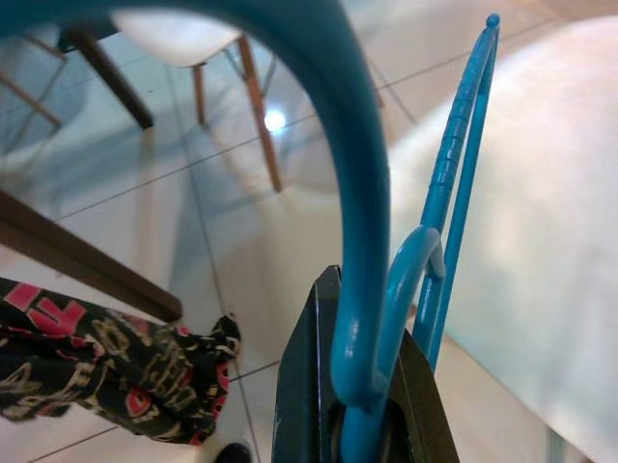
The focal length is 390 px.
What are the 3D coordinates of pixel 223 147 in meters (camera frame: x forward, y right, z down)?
(1.037, -0.228, -0.210)

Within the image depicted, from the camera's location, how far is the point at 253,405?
0.725 meters

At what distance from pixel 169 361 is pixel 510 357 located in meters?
0.522

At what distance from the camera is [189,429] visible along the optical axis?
0.677 metres

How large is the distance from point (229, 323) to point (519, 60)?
0.673m

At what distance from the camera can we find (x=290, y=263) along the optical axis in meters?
0.837

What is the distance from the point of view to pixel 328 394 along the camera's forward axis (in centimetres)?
6.6

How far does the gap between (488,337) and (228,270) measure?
685mm

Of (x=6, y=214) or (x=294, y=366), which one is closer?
(x=294, y=366)

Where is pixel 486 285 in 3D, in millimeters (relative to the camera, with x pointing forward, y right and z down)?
(258, 117, 40)

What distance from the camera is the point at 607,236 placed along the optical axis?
26.4cm

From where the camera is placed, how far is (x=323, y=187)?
0.907 m

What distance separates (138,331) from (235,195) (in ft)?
1.513

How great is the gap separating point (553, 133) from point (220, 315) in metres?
0.693

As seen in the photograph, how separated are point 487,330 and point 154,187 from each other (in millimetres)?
952

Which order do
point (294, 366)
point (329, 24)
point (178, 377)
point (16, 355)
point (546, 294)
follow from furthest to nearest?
point (178, 377)
point (16, 355)
point (546, 294)
point (294, 366)
point (329, 24)

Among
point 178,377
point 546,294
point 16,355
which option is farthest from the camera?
point 178,377

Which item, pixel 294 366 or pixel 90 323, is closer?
pixel 294 366

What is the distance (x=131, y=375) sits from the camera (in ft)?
1.688

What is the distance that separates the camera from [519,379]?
0.230 m

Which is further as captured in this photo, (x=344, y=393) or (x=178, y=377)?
(x=178, y=377)

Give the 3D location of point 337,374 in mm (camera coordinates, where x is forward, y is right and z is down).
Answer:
(61, 4, 23)

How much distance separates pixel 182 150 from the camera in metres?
1.069
